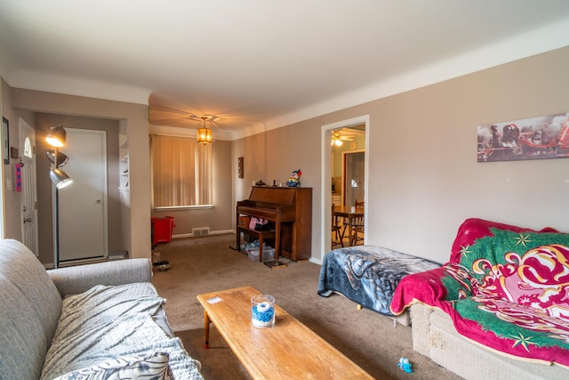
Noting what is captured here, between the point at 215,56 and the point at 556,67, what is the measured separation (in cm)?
279

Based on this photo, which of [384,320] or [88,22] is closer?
[88,22]

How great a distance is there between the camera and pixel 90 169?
445 cm

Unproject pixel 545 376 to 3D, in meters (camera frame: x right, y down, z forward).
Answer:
(1.27, 0.91, 1.40)

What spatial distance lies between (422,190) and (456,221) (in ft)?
1.48

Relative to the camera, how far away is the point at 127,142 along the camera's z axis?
12.3 ft

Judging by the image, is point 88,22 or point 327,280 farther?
point 327,280

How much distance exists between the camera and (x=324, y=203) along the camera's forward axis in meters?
4.38

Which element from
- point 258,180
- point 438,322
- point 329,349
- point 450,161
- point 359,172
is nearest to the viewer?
point 329,349

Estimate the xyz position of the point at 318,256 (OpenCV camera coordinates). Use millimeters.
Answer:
(532, 1036, 4484)

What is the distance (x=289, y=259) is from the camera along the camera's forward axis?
461cm

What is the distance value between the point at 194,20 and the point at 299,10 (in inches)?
30.8

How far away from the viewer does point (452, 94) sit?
2.79 metres

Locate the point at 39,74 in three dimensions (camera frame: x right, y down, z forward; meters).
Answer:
(-2.73, -1.29, 3.22)

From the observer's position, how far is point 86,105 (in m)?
3.50

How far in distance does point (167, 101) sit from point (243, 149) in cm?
248

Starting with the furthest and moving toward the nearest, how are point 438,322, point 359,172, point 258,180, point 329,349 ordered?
point 359,172
point 258,180
point 438,322
point 329,349

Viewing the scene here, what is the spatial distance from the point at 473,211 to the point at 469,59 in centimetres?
140

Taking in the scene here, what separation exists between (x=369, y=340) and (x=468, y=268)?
96 cm

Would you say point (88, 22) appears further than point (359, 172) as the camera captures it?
No

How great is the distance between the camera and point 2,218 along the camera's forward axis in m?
2.56

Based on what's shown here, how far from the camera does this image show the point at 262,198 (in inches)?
211

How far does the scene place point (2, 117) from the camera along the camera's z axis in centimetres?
263
